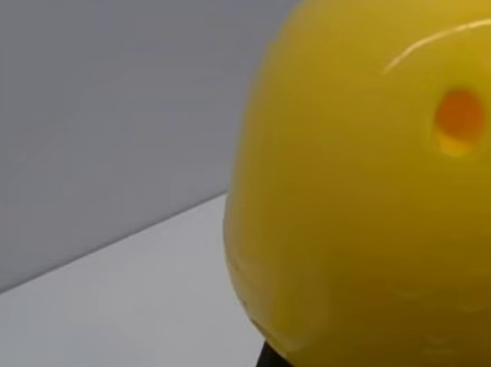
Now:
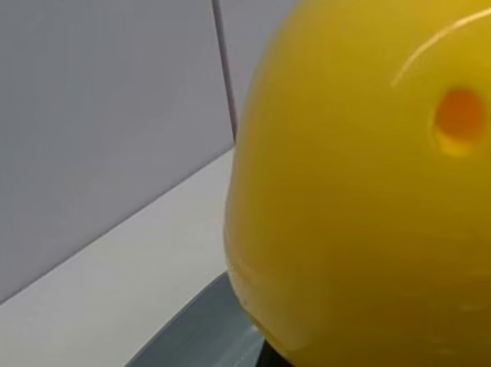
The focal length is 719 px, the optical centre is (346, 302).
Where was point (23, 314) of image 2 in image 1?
hidden
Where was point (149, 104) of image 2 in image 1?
hidden
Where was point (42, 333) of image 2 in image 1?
hidden
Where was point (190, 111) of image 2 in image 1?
hidden
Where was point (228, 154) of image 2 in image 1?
out of view
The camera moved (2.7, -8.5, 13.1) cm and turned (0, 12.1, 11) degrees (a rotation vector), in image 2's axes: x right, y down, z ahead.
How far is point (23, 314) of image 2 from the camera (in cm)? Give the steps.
In image 1: hidden, so can't triangulate
Depth by eye ≈ 28.4 cm
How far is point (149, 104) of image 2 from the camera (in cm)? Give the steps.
In image 1: hidden, so can't triangulate
Depth by eye ≈ 30.9 cm
